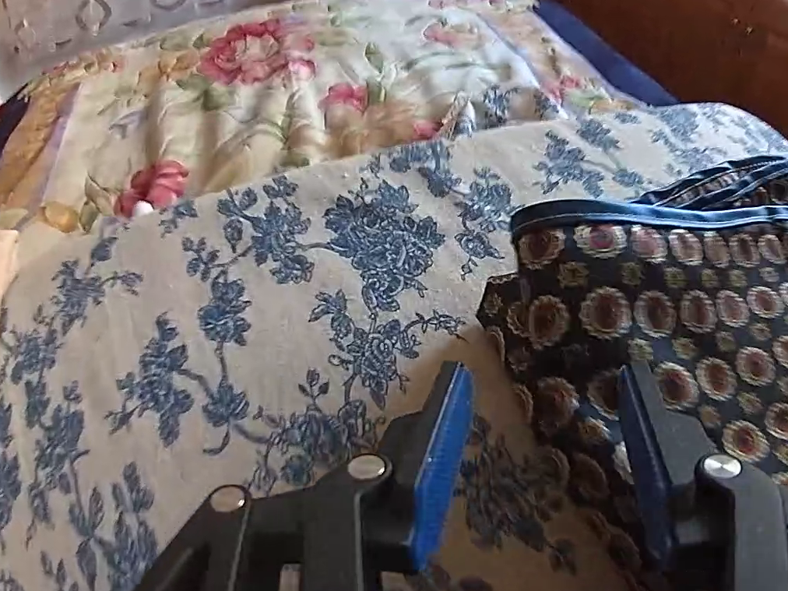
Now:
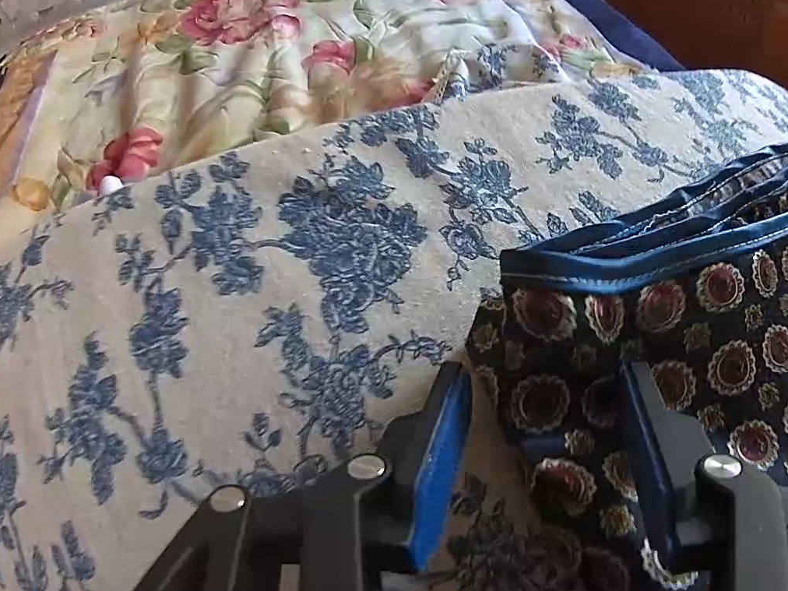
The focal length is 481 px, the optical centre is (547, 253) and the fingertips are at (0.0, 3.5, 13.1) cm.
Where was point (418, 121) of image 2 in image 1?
[435, 153]
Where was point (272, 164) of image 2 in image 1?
[317, 185]
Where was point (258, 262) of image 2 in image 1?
[309, 259]
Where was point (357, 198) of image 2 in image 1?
[388, 212]
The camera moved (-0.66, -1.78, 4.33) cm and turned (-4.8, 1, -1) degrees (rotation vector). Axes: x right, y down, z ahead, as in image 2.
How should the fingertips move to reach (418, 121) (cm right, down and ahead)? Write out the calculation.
Same point in image 1: (435, 153)
Lens distortion: too large to triangulate
Depth ~ 19.9 cm
Right of the camera ~ -5.6 cm
Down from the camera ~ -5.8 cm
Offset = (right, down, depth) - fingertips = (-5.6, -5.8, 19.9) - (0.0, 3.5, 13.1) = (-5.6, -9.3, 6.8) cm
Between the fingers? no
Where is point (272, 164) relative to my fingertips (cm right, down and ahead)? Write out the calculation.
Same point in image 1: (317, 185)
Lens distortion: too large to triangulate
Depth ~ 16.7 cm
Right of the camera ~ -11.0 cm
Down from the camera ~ -3.6 cm
Offset = (right, down, depth) - fingertips = (-11.0, -3.6, 16.7) - (0.0, 3.5, 13.1) = (-11.0, -7.1, 3.6) cm
Between the fingers? no
